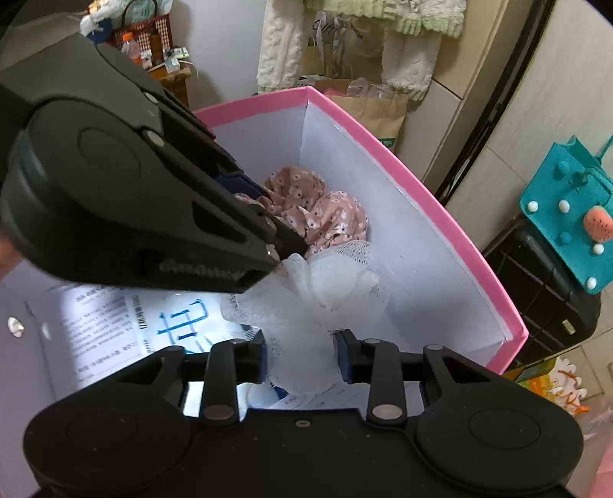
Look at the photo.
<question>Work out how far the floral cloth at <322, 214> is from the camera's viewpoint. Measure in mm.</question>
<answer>162 mm</answer>
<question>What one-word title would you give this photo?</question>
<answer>Gripping</answer>
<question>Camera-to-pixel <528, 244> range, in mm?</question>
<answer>466 mm</answer>
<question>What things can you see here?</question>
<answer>There is a black gripper, a pink-rimmed white box, sheer white fabric, a pink patterned scrunched cloth, printed paper, a teal bag, a black case and a brown paper bag.</answer>
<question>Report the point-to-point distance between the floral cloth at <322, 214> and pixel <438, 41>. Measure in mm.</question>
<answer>882 mm</answer>
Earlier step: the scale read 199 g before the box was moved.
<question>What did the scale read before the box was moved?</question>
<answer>199 g</answer>
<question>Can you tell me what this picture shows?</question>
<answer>A black gripper reaches into a white box with a pink rim, holding a piece of sheer white fabric near a pink patterned scrunched cloth.</answer>
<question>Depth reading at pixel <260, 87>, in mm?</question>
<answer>672 mm</answer>
